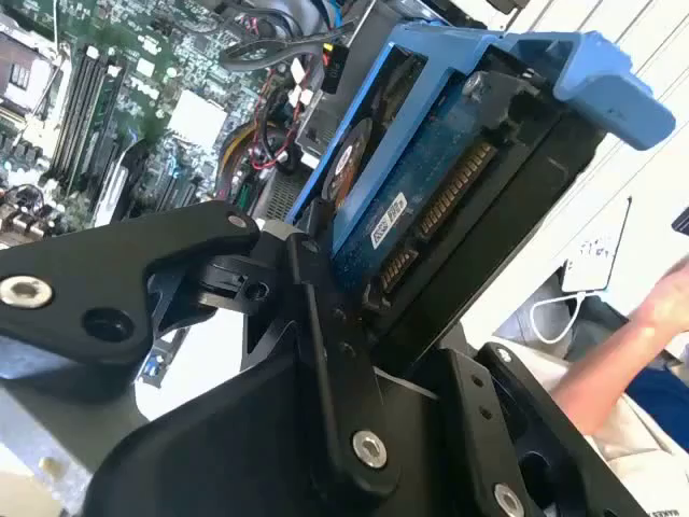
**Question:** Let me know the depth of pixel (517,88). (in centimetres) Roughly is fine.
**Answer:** Approx. 9 centimetres.

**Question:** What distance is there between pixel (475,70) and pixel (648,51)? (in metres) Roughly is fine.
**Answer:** Approx. 0.42 metres.

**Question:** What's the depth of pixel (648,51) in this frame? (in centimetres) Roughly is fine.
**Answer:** Approx. 40 centimetres.

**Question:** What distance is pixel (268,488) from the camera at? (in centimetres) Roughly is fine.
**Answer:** Approx. 6 centimetres.

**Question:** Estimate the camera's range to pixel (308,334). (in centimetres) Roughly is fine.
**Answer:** Approx. 8 centimetres.

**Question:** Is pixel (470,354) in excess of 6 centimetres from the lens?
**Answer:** Yes.

